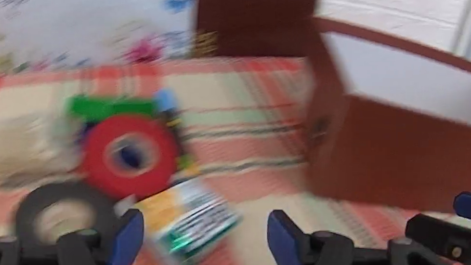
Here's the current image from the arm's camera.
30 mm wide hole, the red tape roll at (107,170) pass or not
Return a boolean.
False
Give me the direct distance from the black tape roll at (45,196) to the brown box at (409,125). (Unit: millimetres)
Approximately 265 mm.
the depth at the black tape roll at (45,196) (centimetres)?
Approximately 23.1 cm.
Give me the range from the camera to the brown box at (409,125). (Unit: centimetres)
Approximately 23.2 cm.
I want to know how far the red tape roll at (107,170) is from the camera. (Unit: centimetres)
Approximately 25.2 cm.
